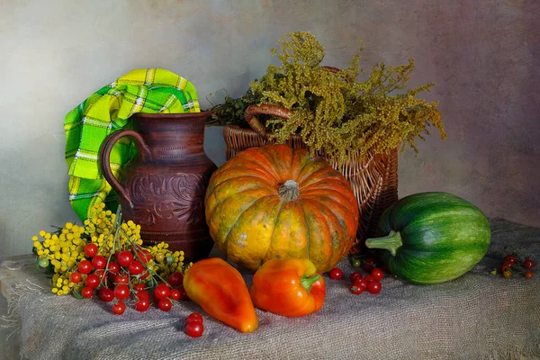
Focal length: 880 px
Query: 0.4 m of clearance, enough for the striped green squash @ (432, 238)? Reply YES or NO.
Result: YES.
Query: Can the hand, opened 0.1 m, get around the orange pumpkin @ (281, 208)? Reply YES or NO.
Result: NO.
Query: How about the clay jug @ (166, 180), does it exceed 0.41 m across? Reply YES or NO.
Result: NO.
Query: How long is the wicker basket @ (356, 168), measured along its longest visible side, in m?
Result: 0.33 m.
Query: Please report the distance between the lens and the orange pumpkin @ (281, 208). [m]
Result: 1.37 m.
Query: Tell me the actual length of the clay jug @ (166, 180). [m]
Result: 0.25 m.
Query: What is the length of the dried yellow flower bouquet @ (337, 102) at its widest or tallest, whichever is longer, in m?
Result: 0.38 m.
